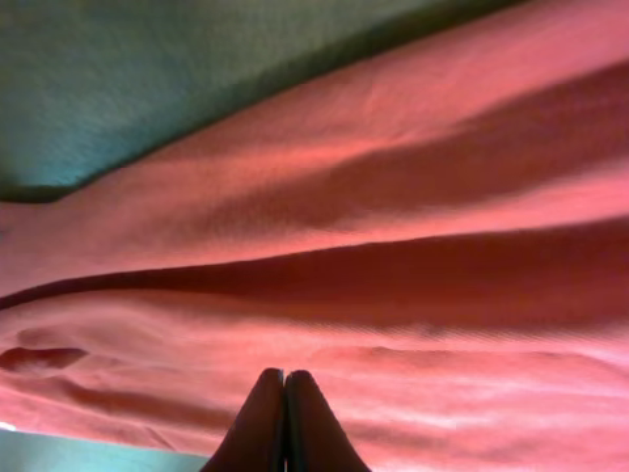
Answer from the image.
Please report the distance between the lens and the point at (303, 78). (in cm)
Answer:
approx. 12.2 cm
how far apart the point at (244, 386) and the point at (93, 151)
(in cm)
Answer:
approx. 11.9 cm
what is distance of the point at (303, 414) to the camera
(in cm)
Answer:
approx. 7.0 cm
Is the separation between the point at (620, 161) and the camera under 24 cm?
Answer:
yes
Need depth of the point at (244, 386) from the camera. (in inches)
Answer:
approx. 7.6 in
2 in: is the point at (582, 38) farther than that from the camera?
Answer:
yes
